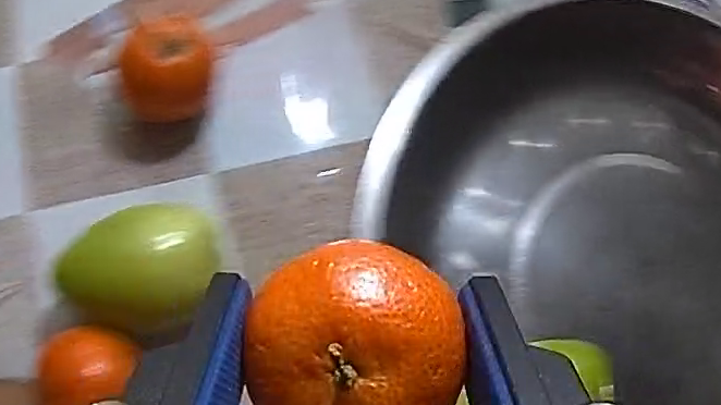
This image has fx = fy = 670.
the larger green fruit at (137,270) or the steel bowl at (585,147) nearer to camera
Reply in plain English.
The nearer one is the larger green fruit.
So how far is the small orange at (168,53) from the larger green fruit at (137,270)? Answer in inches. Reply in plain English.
Estimated: 2.9 in.
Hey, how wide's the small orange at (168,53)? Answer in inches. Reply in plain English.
1.3 in wide.
